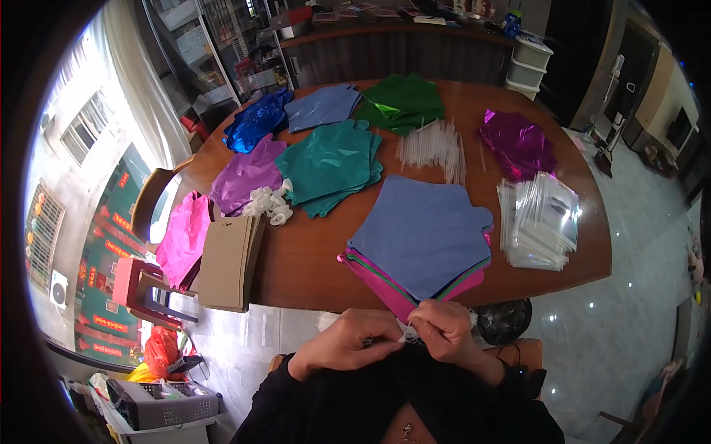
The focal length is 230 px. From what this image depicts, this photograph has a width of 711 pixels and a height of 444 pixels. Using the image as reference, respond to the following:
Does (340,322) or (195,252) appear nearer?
(340,322)

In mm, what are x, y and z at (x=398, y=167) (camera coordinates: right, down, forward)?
(54, -126, 475)

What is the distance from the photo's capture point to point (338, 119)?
561 millimetres

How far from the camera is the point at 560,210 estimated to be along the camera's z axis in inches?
15.71

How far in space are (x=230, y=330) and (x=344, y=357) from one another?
1.284 meters

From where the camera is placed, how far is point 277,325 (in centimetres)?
107.9

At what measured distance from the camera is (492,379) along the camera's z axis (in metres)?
0.264

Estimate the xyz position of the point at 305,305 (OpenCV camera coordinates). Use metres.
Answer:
(-0.114, 0.135, 0.354)

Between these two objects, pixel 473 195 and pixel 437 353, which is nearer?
pixel 437 353

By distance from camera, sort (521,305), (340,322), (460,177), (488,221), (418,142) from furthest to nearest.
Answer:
(521,305) > (418,142) > (460,177) > (488,221) > (340,322)

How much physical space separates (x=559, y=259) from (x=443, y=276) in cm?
27.1

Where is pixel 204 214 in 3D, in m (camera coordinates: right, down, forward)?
(-0.413, -0.027, 0.446)

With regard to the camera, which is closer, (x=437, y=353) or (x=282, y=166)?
(x=437, y=353)

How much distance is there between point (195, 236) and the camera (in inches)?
16.81

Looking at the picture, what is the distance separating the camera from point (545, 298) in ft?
3.282

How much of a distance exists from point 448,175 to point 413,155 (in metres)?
0.090

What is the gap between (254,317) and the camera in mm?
1086

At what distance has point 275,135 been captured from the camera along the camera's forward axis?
1.842ft

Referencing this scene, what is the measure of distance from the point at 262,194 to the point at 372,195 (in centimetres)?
22.6

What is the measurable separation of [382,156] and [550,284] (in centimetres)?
45.9

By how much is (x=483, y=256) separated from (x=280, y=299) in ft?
1.202

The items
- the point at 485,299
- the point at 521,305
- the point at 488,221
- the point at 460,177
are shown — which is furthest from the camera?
the point at 521,305

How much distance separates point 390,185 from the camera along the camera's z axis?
444 mm
